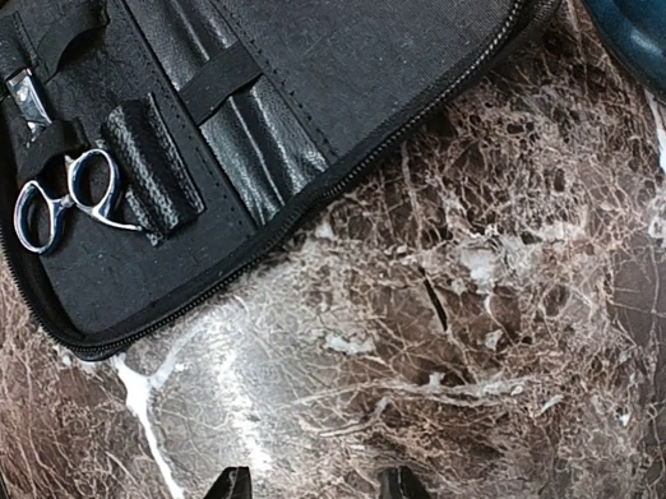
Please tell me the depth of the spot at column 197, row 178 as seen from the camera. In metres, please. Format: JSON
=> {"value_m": 0.143}
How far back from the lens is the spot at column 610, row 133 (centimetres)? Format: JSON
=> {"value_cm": 12.9}
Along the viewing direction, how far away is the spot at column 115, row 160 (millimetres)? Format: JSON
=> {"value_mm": 147}
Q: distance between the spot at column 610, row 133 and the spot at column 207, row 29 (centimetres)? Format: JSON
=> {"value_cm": 14.9}
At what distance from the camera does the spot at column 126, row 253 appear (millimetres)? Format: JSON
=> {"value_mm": 147}
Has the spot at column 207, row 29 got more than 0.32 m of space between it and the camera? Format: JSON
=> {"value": false}
